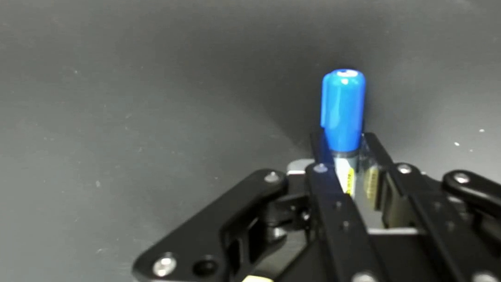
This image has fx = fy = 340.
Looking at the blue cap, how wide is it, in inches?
0.8 in

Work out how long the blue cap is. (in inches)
1.6 in

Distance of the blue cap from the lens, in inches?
6.1 in

